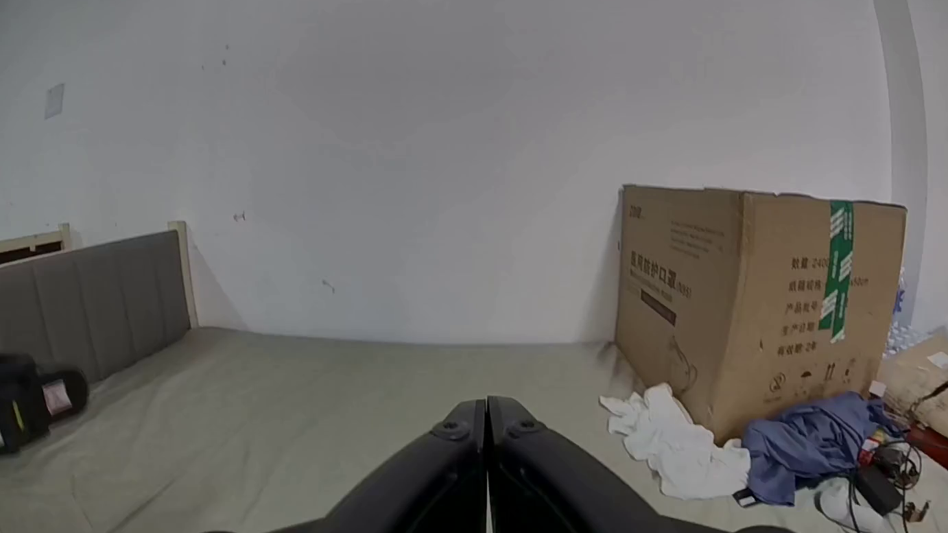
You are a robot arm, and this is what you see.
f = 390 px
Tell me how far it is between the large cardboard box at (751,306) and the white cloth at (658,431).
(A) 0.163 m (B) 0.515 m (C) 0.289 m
C
